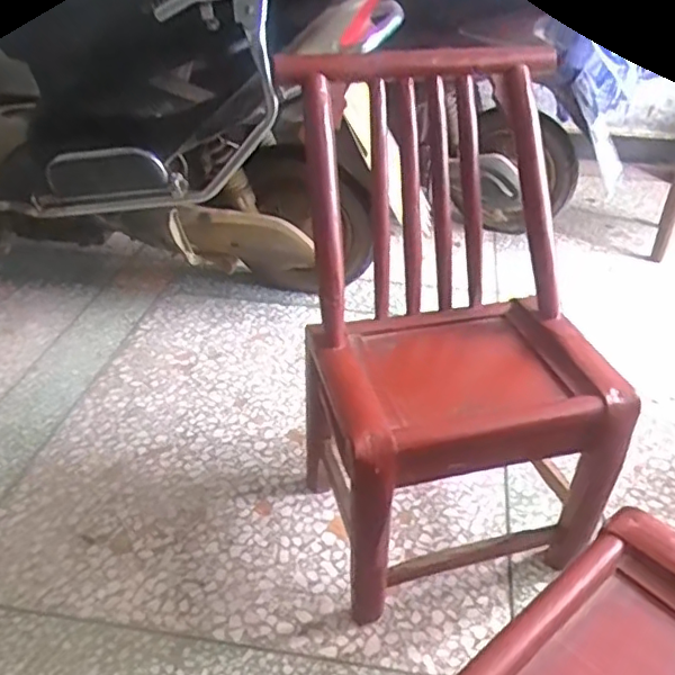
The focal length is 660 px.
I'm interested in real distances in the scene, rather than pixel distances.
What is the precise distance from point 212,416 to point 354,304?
49.0cm

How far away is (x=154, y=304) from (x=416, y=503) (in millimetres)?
816

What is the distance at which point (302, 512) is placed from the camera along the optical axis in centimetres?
106.3

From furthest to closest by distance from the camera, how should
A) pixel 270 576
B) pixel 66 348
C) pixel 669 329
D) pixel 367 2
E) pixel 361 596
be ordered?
pixel 669 329
pixel 66 348
pixel 367 2
pixel 270 576
pixel 361 596

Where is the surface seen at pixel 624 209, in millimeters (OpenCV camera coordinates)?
(897, -398, 2045)

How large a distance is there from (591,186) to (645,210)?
7.46 inches

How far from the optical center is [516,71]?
910 mm

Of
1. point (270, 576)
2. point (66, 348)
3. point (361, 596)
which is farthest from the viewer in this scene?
point (66, 348)

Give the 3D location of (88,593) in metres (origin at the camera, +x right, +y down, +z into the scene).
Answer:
(-0.353, 0.362, 0.927)

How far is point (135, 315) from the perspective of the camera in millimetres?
1492

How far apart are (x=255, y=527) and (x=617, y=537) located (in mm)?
572

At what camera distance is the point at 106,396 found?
4.208 ft

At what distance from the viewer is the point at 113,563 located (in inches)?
38.10

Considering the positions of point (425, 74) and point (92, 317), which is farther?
point (92, 317)

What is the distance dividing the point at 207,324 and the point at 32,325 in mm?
379

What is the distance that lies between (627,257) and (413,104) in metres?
1.111

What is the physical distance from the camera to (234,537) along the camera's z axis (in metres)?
1.024

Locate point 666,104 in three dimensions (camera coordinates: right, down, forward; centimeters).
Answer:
(110.2, -78.2, 219.5)

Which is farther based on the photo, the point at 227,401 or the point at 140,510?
the point at 227,401

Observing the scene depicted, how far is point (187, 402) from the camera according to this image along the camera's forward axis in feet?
4.202

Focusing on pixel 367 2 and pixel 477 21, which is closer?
pixel 367 2

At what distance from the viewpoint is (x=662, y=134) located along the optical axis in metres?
2.292

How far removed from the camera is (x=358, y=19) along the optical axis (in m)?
1.167
